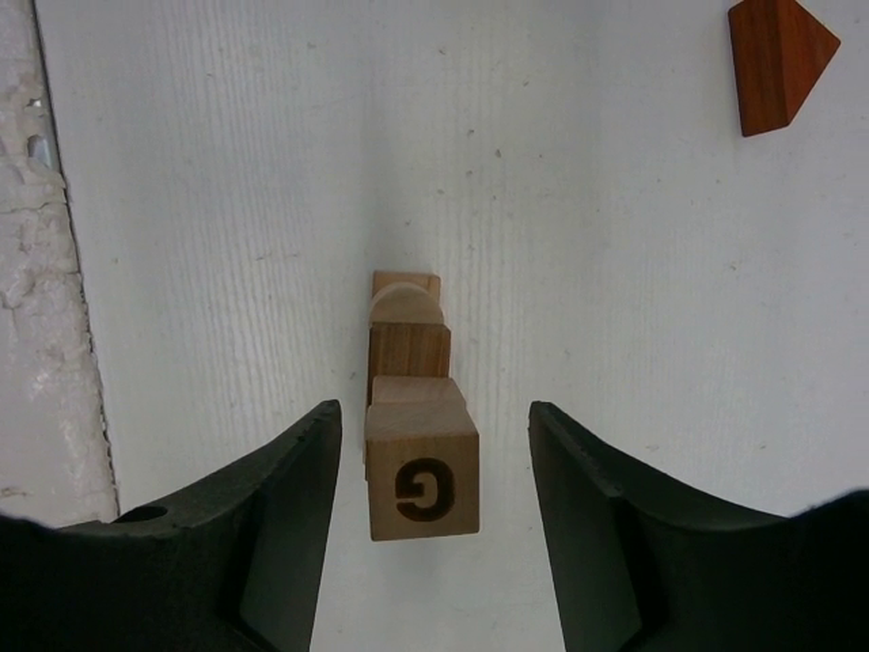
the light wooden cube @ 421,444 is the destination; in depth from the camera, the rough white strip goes closer
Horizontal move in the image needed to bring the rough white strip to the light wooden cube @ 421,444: right.
